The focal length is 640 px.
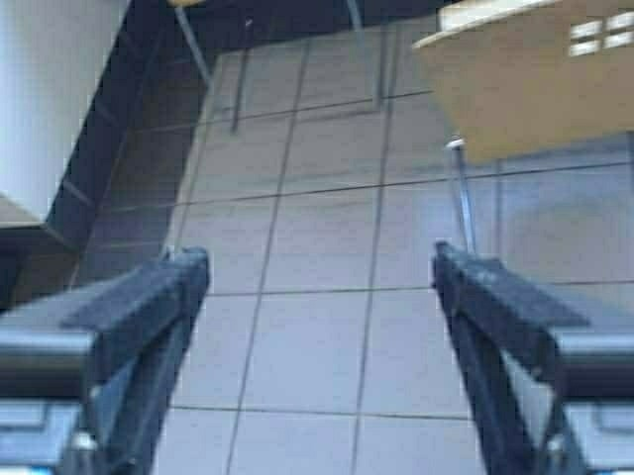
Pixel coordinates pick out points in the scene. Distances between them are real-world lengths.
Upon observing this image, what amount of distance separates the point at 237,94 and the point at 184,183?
313 mm

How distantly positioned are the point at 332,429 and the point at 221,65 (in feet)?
3.79

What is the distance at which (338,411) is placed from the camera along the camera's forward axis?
1.36 m

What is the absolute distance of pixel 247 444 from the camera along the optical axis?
138.8cm

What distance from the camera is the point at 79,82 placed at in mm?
1744

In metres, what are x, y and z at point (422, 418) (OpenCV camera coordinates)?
(0.160, 0.409, 1.306)

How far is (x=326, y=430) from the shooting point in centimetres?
134.8

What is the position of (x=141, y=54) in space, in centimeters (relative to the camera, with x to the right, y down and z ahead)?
(-63.3, -51.3, 198.8)

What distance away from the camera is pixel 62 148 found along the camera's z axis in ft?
5.55

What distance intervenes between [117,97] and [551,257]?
1309 millimetres

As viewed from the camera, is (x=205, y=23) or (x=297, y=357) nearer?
(x=297, y=357)

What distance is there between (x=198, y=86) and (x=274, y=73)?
255mm

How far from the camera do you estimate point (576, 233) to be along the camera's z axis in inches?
54.86

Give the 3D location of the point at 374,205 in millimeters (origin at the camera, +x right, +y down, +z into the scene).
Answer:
(75, -34, 1565)

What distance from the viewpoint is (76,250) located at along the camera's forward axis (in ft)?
5.79

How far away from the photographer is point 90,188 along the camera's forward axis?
5.911 ft

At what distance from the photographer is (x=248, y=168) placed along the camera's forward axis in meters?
1.72

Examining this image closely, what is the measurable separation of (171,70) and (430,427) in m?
1.37

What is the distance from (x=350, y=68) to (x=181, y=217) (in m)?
0.61
